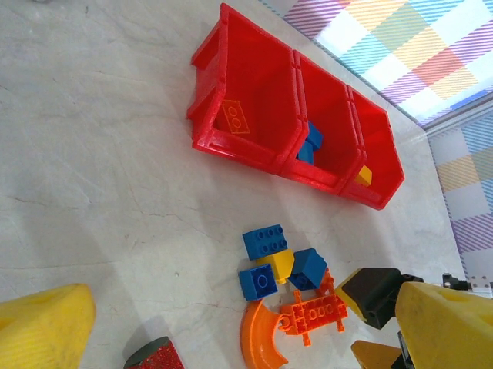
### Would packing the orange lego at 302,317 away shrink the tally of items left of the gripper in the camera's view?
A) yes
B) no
B

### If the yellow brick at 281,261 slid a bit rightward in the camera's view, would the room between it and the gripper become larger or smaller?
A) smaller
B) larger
B

